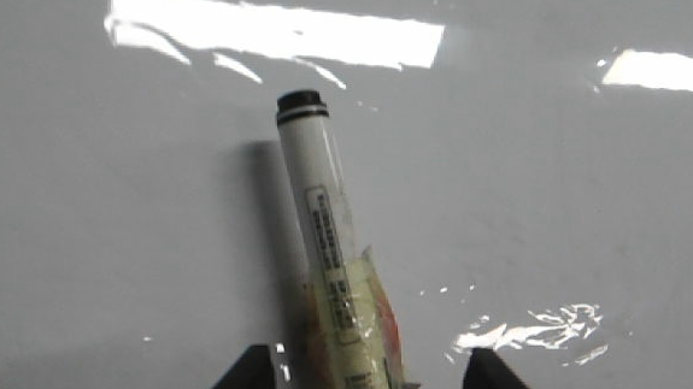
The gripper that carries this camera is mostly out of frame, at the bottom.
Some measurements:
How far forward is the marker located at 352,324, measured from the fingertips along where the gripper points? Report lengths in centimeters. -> Looks like 4.8 centimeters.
